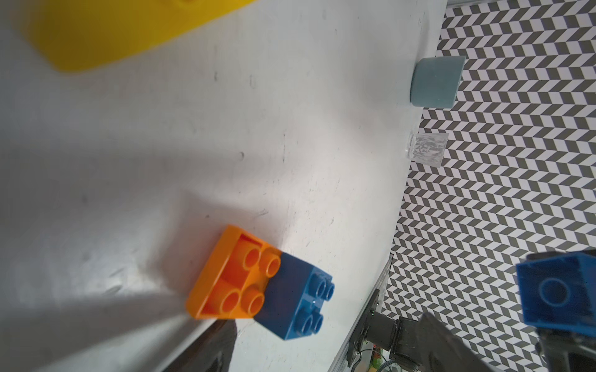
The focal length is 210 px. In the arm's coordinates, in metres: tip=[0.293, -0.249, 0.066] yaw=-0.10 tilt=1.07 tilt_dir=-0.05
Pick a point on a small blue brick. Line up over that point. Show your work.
Small blue brick: pixel (301, 287)
Going straight down, the gripper lands at: (289, 303)
Error right in the picture ~ 0.007 m
Error up in the picture ~ 0.005 m
Picture right, in the arm's axes = (cos(yaw), sin(yaw)) = (cos(-0.10), sin(-0.10)) = (0.995, -0.100)
Picture up, in the arm's axes = (-sin(yaw), cos(yaw)) = (0.100, 0.995)
Move = error right * picture right + error up * picture up = 0.007 * (0.995, -0.100) + 0.005 * (0.100, 0.995) = (0.007, 0.004) m
New position = tip + move = (0.293, -0.249) + (0.007, 0.004) = (0.300, -0.245) m
Distance to move = sqrt(0.007**2 + 0.004**2) = 0.008 m
Lined up to begin with (within 0.02 m)? 0.008 < 0.02, so yes
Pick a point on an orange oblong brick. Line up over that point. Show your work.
Orange oblong brick: pixel (226, 295)
Going straight down, the gripper lands at: (289, 303)
Error right in the picture ~ -0.022 m
Error up in the picture ~ 0.019 m
Picture right, in the arm's axes = (cos(yaw), sin(yaw)) = (cos(-0.10), sin(-0.10)) = (0.995, -0.100)
Picture up, in the arm's axes = (-sin(yaw), cos(yaw)) = (0.100, 0.995)
Move = error right * picture right + error up * picture up = -0.022 * (0.995, -0.100) + 0.019 * (0.100, 0.995) = (-0.020, 0.021) m
New position = tip + move = (0.293, -0.249) + (-0.020, 0.021) = (0.273, -0.228) m
Distance to move = sqrt((-0.020)**2 + 0.021**2) = 0.029 m
Lined up to begin with (within 0.02 m)? 0.029 >= 0.02, so no
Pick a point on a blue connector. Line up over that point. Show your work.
Blue connector: pixel (557, 281)
Going straight down, the gripper lands at: (289, 303)
Error right in the picture ~ 0.065 m
Error up in the picture ~ 0.009 m
Picture right, in the arm's axes = (cos(yaw), sin(yaw)) = (cos(-0.10), sin(-0.10)) = (0.995, -0.100)
Picture up, in the arm's axes = (-sin(yaw), cos(yaw)) = (0.100, 0.995)
Move = error right * picture right + error up * picture up = 0.065 * (0.995, -0.100) + 0.009 * (0.100, 0.995) = (0.066, 0.002) m
New position = tip + move = (0.293, -0.249) + (0.066, 0.002) = (0.359, -0.247) m
Distance to move = sqrt(0.066**2 + 0.002**2) = 0.066 m
Lined up to begin with (within 0.02 m)? 0.066 >= 0.02, so no
